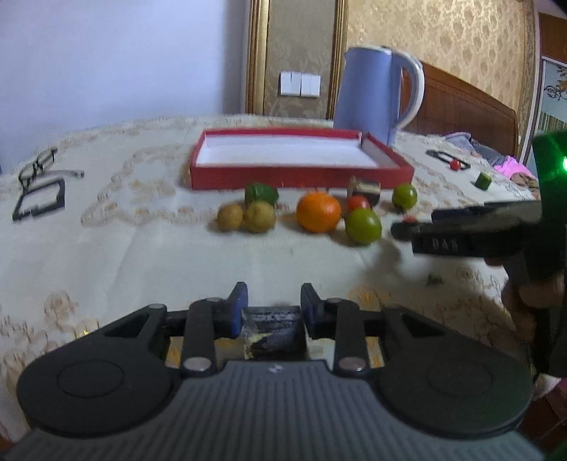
Find the real distance, not the image one, between point 206,49 and point 460,37. ~1.56 m.
is point 170,172 behind point 460,37 depth-wise
Yes or no? No.
How far off is point 340,75 from whoever took this picture? ~0.97 m.
